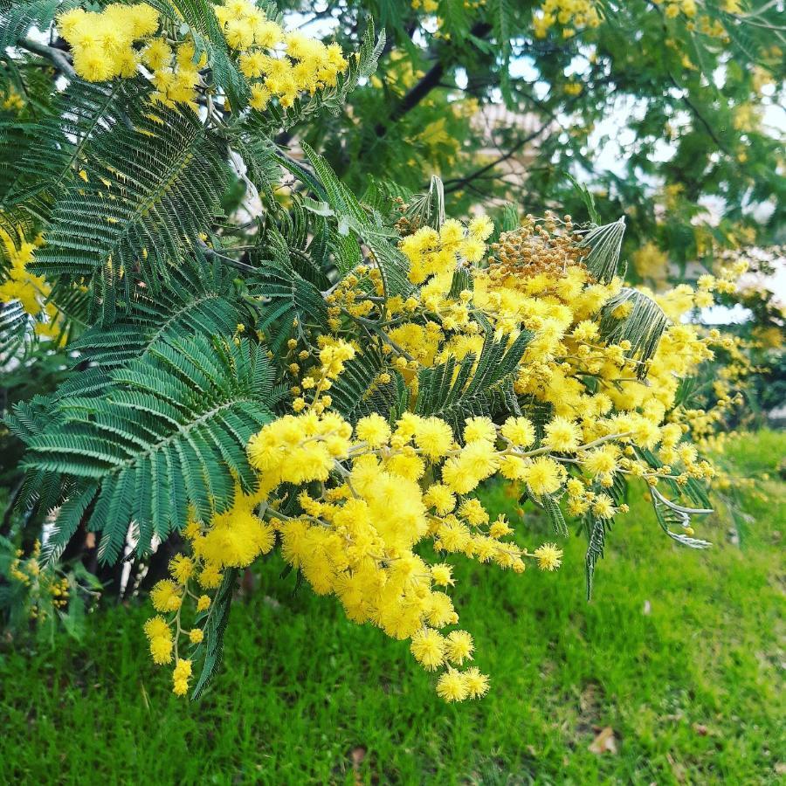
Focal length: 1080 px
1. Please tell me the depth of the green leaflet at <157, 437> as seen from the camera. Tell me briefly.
About 40.6 cm.
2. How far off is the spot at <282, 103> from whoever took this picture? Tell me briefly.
Maybe 47.6 cm.
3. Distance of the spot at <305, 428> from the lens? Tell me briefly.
About 40.0 cm.
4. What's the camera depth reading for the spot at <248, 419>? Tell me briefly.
Somewhere near 42.6 cm.
